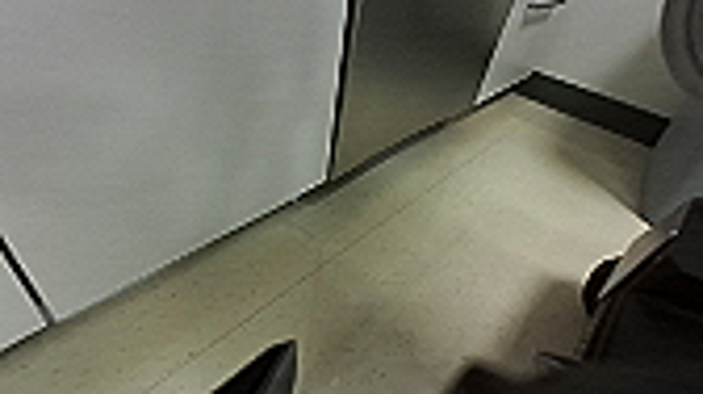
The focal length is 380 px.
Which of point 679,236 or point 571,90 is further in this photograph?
point 571,90

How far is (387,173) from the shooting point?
1.012 meters

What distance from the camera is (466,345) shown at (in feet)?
2.117

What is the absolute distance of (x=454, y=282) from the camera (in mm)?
750

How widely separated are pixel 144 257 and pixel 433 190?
679mm

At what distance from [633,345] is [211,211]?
1.859 ft

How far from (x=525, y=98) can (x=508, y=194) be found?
2.519ft

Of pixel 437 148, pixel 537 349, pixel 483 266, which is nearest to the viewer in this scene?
pixel 537 349

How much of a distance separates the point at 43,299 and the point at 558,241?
0.962m

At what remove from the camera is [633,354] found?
1.291 ft

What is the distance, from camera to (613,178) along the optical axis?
3.786 feet

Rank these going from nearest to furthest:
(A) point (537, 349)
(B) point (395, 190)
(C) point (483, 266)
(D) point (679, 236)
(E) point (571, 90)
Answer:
(D) point (679, 236), (A) point (537, 349), (C) point (483, 266), (B) point (395, 190), (E) point (571, 90)

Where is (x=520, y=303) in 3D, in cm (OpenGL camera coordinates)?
(32.7, -20.5, -73.0)

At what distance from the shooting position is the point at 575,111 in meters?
1.489

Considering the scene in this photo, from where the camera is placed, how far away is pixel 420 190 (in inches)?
38.37

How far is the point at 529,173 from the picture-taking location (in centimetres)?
110.8

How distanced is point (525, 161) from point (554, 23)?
1.908 ft

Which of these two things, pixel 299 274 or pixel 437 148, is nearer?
pixel 299 274

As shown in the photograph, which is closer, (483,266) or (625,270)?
(625,270)

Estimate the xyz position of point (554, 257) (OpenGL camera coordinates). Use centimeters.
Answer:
(45.3, -13.5, -84.6)

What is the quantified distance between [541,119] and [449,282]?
973 millimetres

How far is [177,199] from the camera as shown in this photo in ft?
1.740

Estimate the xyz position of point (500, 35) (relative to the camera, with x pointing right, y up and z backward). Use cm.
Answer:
(41.2, 44.8, -105.2)
